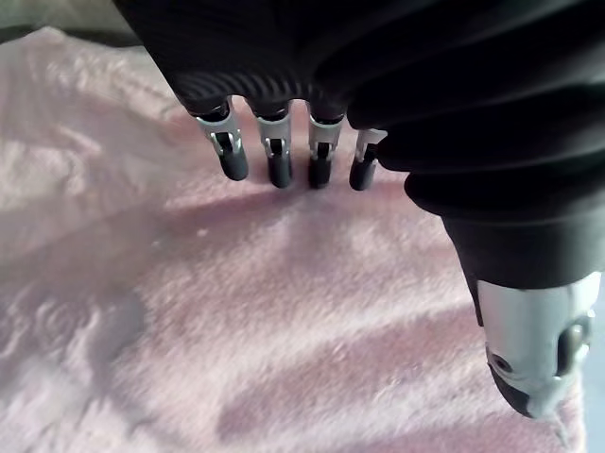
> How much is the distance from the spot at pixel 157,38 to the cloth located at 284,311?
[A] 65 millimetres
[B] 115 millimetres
B
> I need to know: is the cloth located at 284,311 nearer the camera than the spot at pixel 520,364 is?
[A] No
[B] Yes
A
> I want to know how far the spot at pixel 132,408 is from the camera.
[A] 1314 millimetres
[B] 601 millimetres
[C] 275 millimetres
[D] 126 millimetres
D
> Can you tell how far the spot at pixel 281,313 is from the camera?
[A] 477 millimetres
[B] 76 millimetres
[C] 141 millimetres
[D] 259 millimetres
C
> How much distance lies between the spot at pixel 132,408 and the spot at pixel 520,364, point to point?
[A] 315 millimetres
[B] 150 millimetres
B
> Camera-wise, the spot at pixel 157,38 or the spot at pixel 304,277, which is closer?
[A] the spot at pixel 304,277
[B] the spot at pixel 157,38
B
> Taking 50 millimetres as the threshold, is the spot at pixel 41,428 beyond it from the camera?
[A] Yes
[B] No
A
